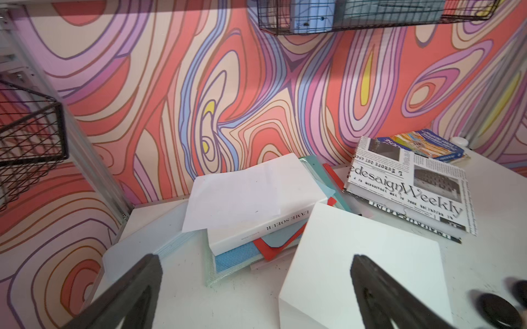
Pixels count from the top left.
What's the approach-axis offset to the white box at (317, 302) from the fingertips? Estimated 5.6 cm.
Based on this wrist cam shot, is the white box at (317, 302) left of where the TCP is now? no
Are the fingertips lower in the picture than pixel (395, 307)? No.
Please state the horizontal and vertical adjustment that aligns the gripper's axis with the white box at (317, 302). Shift 6.0 cm to the right and 13.9 cm down.
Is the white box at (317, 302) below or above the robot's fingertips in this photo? The white box at (317, 302) appears below the robot's fingertips in the photo.
